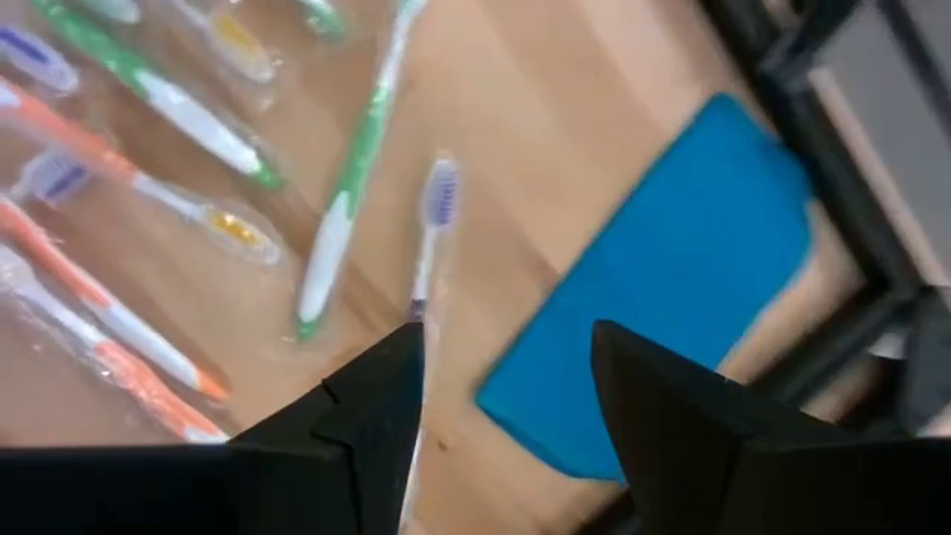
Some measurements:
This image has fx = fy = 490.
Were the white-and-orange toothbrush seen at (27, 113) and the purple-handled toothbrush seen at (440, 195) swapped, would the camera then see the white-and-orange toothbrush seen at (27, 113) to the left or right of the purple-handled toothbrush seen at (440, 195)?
right
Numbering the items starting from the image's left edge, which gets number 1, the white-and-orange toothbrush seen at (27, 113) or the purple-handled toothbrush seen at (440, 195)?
the white-and-orange toothbrush
